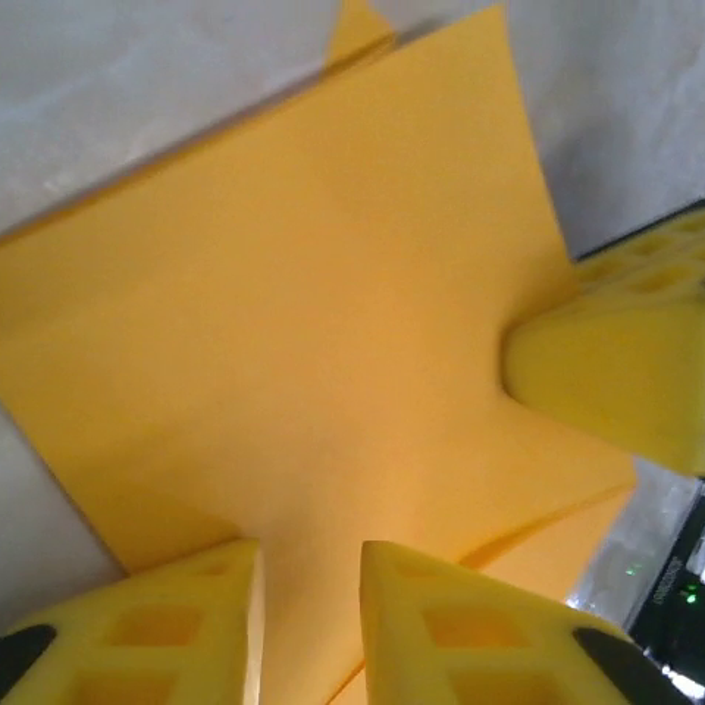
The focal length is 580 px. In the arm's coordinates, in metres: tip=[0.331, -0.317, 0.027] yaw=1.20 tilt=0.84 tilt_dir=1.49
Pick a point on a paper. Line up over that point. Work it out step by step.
Paper: pixel (246, 341)
Spot straight below the gripper: (286, 553)
Gap right in the picture ≈ -0.008 m
Gap up in the picture ≈ 0.038 m
Picture right, in the arm's axes = (cos(yaw), sin(yaw)) = (cos(1.20), sin(1.20)) = (0.362, 0.932)
Picture up, in the arm's axes = (-sin(yaw), cos(yaw)) = (-0.932, 0.362)
Move = gap right · picture right + gap up · picture up = -0.008 · (0.362, 0.932) + 0.038 · (-0.932, 0.362) = (-0.038, 0.006) m
New position = tip + move = (0.331, -0.317) + (-0.038, 0.006) = (0.293, -0.311) m
Length of the move = √((-0.038)² + 0.006²) = 0.038 m
Lined up before the move (within 0.02 m)? 0.038 ≥ 0.02, so no
